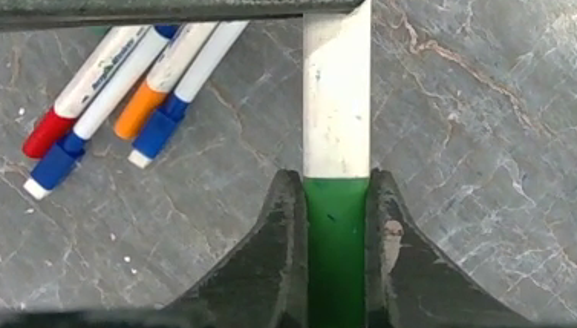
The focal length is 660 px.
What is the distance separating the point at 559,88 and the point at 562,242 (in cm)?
7.2

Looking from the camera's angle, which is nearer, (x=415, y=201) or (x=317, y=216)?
(x=317, y=216)

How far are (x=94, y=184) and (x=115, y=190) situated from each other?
0.45 inches

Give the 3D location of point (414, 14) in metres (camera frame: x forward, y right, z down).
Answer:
(0.271, 0.053, -0.063)

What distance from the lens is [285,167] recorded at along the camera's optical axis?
31.1 cm

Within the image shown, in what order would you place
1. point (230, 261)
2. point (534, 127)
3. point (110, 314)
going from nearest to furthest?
point (110, 314) → point (230, 261) → point (534, 127)

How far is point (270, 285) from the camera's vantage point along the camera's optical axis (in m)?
0.087

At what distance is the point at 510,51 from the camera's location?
0.267 metres

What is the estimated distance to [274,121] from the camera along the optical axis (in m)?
0.304

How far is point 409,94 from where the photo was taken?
284 millimetres

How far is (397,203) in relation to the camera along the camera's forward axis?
0.122 metres

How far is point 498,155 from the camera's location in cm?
28.5

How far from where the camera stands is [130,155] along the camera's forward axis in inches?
12.38

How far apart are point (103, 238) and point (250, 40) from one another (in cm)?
13.2

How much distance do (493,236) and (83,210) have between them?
0.662 feet

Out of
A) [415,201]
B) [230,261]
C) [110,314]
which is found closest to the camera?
[110,314]

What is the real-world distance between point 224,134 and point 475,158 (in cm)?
11.5

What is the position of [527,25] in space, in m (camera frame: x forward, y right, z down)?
(0.262, 0.099, -0.057)

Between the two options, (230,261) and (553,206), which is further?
(553,206)

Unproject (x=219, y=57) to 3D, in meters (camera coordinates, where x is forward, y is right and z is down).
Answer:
(0.295, -0.030, -0.048)

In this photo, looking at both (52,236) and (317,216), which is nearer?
(317,216)

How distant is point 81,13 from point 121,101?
0.230 metres

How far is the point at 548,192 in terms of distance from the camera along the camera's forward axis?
28.6cm
